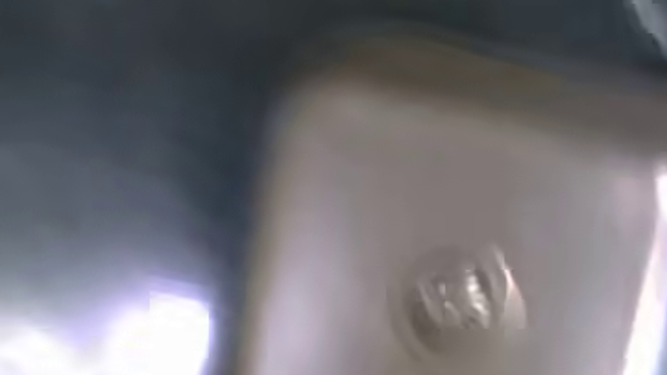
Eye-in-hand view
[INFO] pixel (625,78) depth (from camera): 39.1 cm
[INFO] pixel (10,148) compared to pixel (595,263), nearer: Pixel (10,148)
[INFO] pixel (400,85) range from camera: 36.2 cm
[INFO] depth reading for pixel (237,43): 33.8 cm
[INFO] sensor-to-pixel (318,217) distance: 35.8 cm
